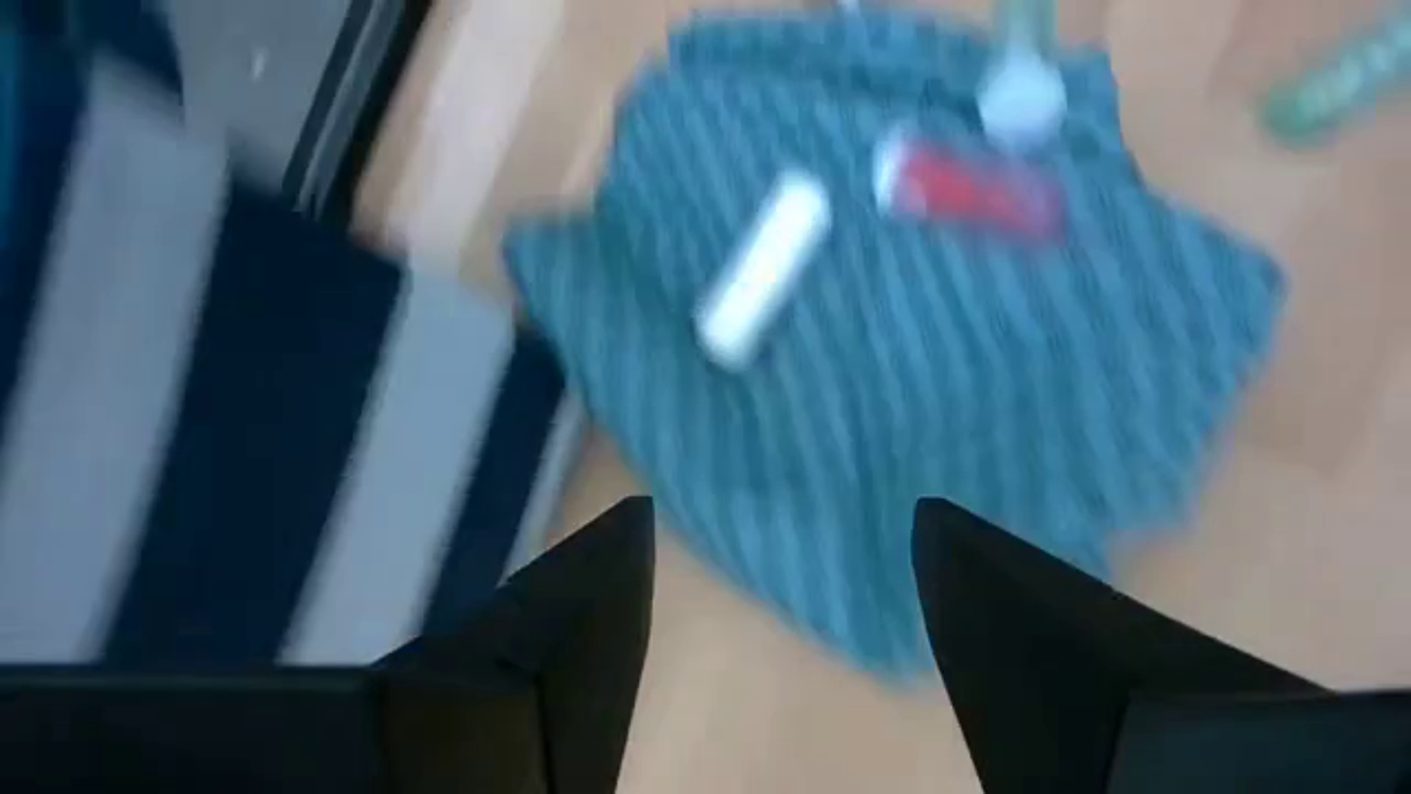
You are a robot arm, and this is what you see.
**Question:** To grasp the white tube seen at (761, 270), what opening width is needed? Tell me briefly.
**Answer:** Around 31 mm across.

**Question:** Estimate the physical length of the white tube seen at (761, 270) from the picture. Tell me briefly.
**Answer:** Best guess, 89 mm.

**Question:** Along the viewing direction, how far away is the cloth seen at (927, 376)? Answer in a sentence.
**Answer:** It's roughly 293 mm from the lens.

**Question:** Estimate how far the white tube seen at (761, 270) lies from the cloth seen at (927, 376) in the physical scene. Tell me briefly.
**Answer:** approx 82 mm

